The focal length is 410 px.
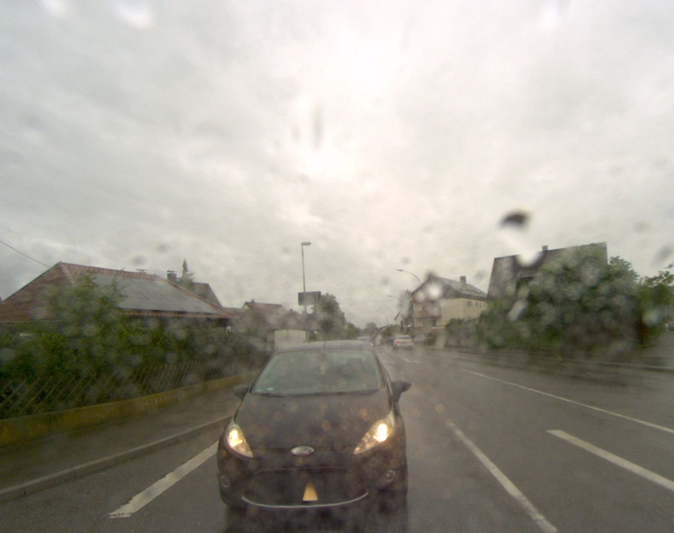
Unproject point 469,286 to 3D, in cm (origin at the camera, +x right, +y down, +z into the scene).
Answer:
(2577, 396, 7730)

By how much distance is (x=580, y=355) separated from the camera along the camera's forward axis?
19217 millimetres

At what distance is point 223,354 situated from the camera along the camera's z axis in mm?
12730

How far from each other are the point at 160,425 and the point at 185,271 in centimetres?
3994

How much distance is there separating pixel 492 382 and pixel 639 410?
5.10 metres

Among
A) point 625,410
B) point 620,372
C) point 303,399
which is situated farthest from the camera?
point 620,372

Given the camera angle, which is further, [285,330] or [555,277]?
[285,330]

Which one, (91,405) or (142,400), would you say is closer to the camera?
(91,405)

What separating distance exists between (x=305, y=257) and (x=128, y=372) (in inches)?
809

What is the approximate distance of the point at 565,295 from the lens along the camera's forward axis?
20324 mm

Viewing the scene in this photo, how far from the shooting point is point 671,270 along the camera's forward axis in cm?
3703

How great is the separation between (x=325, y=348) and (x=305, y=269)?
11863mm

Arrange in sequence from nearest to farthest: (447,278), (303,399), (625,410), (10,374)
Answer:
(303,399)
(10,374)
(625,410)
(447,278)

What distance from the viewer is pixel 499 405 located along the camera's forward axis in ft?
27.3

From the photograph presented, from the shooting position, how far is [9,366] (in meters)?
6.41

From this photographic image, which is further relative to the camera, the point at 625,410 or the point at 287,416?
the point at 625,410

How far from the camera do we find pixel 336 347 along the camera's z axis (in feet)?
144

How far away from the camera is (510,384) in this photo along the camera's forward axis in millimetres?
11563

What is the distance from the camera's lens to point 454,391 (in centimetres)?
1054

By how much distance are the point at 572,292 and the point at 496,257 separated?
919 inches

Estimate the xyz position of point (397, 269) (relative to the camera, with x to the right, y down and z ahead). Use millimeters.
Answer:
(8122, 619, 53394)

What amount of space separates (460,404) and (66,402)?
7.56 metres

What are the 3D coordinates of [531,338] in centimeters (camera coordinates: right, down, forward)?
(1149, 417, 2285)
